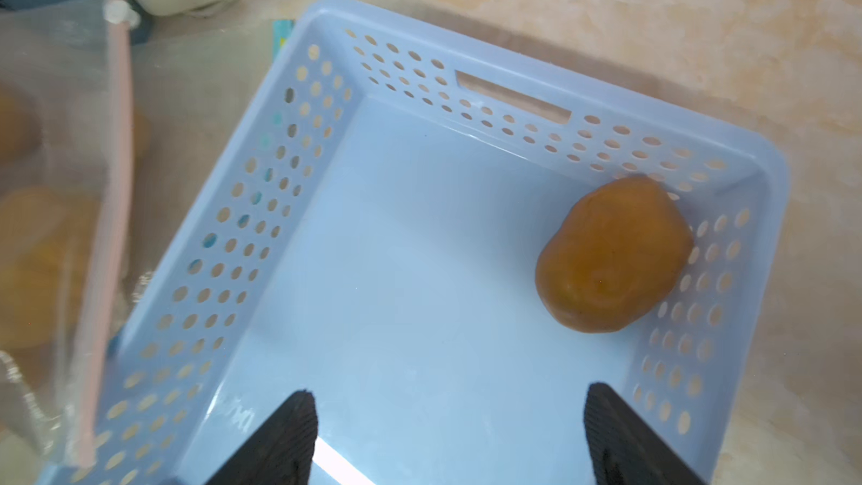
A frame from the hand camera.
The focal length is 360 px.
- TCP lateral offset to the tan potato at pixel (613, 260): right: 8 centimeters
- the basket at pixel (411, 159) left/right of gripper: left
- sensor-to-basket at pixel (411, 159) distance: 26 centimeters
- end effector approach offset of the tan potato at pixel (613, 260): 9 centimeters
